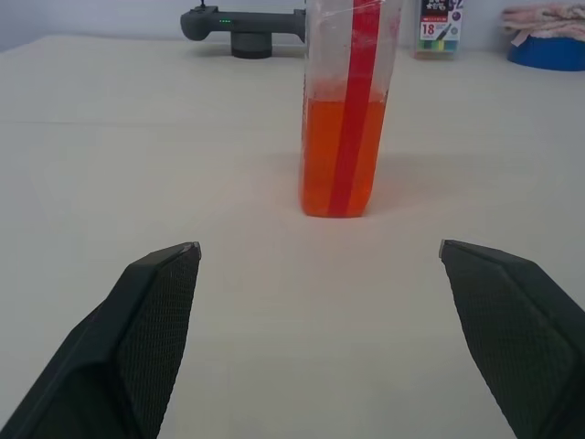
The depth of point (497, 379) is 3.0 in.
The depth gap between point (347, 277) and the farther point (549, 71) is 14.1 in.
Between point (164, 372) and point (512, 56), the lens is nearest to point (164, 372).
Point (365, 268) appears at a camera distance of 7.3 in.
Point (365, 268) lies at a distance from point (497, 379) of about 4.4 in.
